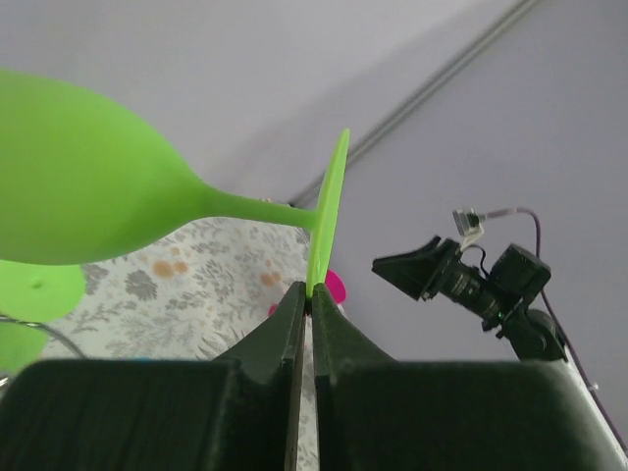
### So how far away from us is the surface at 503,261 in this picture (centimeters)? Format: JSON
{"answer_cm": 55.5}

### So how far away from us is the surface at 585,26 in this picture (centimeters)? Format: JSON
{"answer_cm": 79.8}

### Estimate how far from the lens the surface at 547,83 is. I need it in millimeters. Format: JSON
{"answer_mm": 843}

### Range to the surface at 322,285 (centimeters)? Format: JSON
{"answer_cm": 13.9}

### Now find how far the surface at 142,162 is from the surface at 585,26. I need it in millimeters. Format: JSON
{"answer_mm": 1005}

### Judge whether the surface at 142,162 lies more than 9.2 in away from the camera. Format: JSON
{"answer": false}

